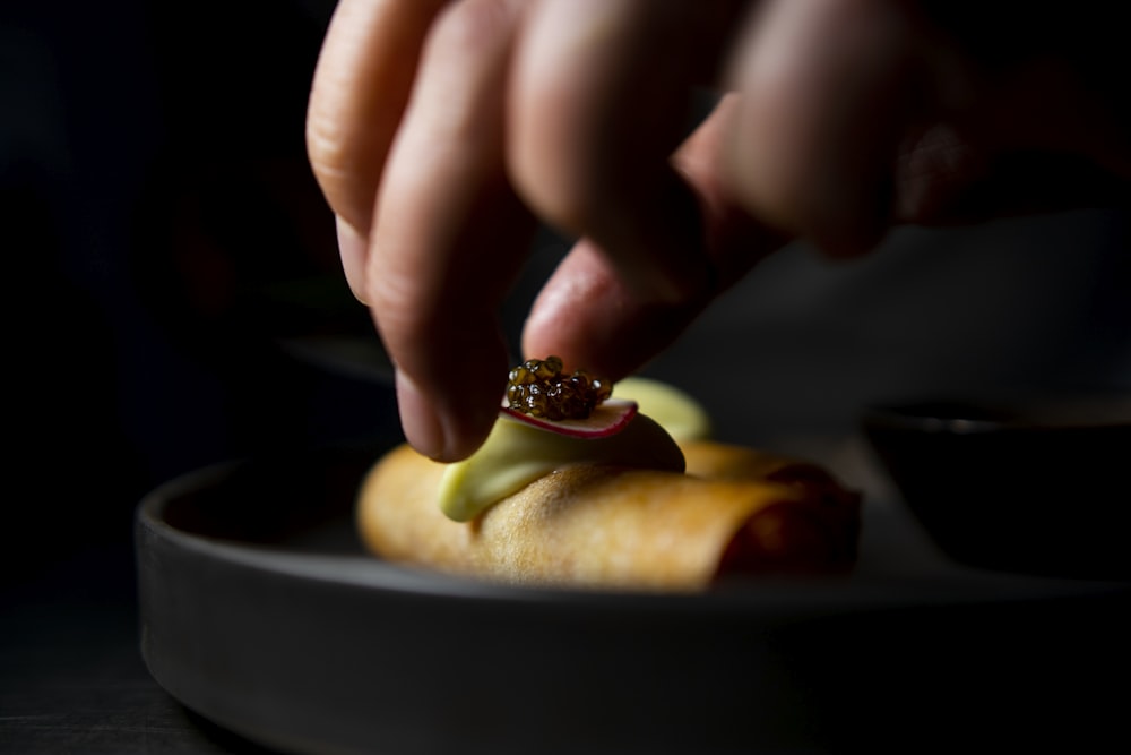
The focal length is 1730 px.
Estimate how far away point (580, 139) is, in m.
0.186
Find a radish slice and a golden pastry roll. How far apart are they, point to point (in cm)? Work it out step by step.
Radish slice: at (589, 425), depth ≈ 26.2 cm
Golden pastry roll: at (622, 522), depth ≈ 24.8 cm
Gap across the image ≈ 1.4 cm
Depth gap = 26.2 - 24.8 = 1.4 cm
Total distance = √(gap across the image² + depth gap²) = √(1.4² + 1.4²) = 2.0 cm
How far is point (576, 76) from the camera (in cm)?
18.4
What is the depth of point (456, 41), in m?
0.198
